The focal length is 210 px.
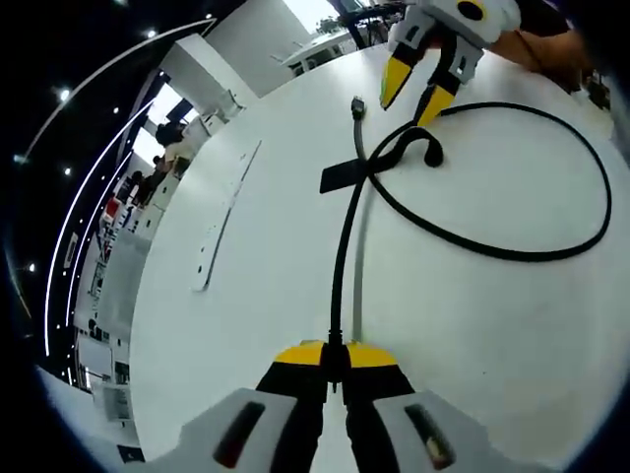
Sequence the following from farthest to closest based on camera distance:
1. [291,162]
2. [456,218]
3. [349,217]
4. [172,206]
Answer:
[172,206] > [291,162] > [349,217] > [456,218]

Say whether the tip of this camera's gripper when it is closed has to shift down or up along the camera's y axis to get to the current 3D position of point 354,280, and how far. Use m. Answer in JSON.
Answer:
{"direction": "up", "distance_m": 0.024}

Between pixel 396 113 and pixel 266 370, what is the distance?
0.297 metres

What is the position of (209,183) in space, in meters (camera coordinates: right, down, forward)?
(-0.288, -0.137, 0.415)

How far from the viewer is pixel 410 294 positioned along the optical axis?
12.0cm

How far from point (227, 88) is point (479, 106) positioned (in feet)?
14.161

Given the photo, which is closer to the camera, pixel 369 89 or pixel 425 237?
pixel 425 237

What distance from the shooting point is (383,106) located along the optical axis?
0.485 feet

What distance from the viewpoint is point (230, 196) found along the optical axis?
30.3 centimetres

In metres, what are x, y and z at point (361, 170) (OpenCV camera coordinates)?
(0.028, -0.064, 0.179)

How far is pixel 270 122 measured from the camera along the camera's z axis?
39.8 cm

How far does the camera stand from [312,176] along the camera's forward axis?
0.718 feet

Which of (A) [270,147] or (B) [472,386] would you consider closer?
(B) [472,386]

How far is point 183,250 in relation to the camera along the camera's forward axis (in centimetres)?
33.1

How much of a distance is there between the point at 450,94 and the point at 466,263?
146mm

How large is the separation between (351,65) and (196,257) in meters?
0.544

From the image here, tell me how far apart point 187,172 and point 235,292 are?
818mm

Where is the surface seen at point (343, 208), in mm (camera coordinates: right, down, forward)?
(10, -29, 178)

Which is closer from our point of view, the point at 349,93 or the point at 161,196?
the point at 349,93

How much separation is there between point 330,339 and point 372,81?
1.259 feet

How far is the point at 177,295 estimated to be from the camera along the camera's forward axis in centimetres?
27.7

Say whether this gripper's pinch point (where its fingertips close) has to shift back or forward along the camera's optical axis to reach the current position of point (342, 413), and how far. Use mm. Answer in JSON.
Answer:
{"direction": "back", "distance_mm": 22}

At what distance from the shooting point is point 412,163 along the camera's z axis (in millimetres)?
162

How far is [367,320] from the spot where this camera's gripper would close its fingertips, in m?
0.026

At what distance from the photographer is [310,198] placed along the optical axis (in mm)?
204

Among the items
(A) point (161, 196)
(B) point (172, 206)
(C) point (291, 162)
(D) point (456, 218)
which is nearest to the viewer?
(D) point (456, 218)

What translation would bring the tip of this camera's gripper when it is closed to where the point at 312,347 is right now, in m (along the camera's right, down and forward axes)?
(-0.007, 0.002, -0.031)
